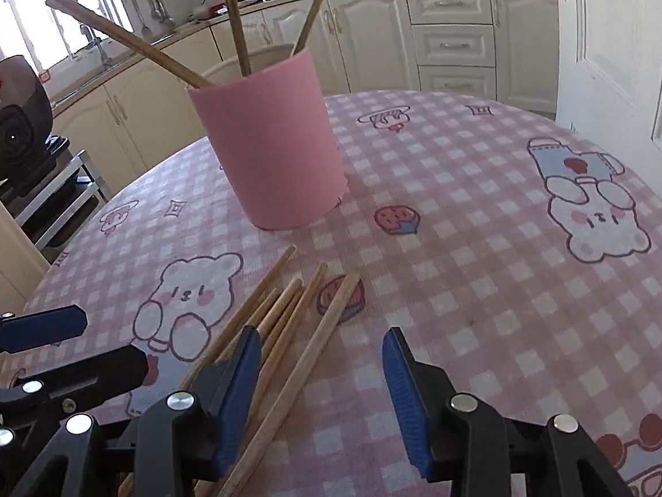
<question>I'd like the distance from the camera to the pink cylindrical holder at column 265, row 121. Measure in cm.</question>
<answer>Its depth is about 18.6cm.</answer>
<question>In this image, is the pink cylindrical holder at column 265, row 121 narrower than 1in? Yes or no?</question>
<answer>No.</answer>
